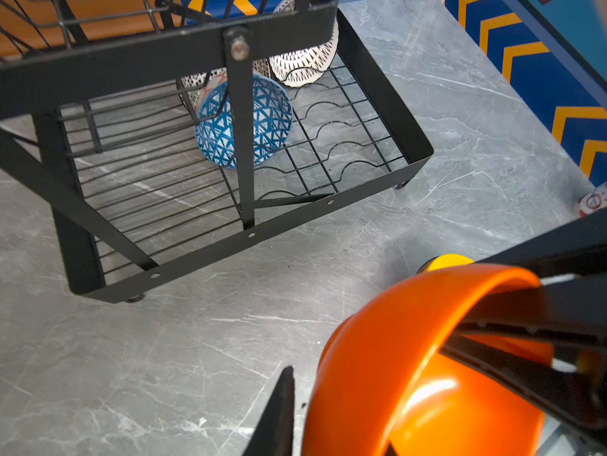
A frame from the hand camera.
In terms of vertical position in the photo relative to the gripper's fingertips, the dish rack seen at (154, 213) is further up.
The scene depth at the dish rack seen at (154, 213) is 13 inches.
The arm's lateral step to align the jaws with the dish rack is 8 inches to the left.
